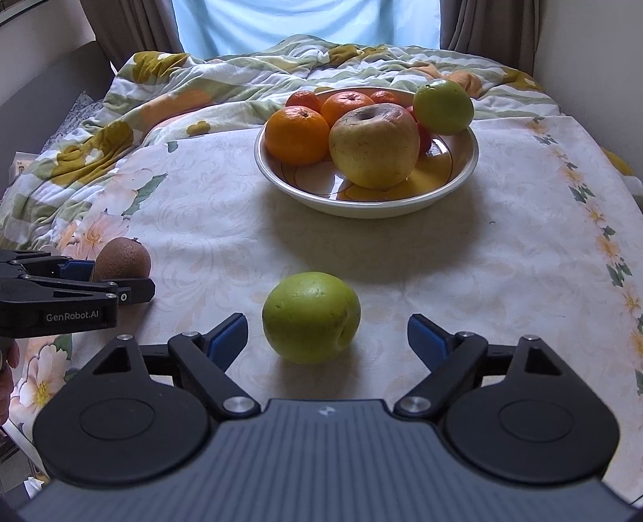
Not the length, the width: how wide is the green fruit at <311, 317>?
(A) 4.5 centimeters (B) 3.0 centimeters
A

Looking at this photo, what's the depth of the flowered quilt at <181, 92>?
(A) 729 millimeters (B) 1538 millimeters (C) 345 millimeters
A

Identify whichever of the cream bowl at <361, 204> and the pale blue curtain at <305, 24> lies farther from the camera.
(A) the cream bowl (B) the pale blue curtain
B

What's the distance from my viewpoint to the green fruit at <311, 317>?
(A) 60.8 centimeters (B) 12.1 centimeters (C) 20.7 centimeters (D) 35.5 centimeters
B

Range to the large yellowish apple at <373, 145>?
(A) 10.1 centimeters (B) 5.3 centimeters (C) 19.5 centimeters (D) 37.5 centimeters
C

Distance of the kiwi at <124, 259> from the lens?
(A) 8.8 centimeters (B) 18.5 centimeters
B

